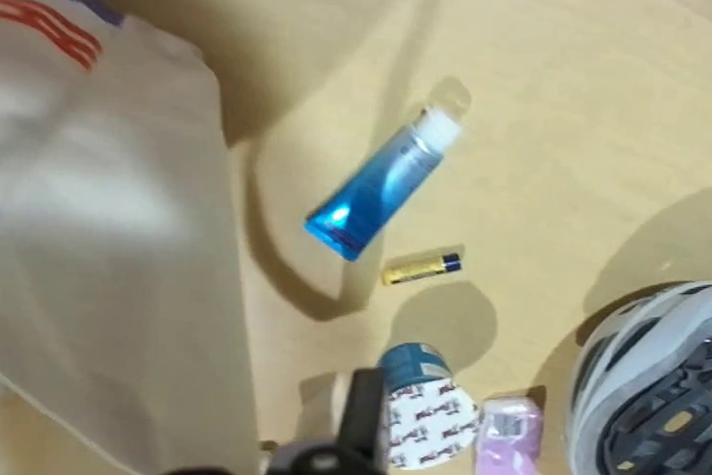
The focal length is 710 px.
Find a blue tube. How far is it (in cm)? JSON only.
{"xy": [381, 186], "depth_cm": 55.7}
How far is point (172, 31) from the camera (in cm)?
49.2
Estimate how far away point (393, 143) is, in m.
0.54
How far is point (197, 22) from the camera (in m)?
0.49
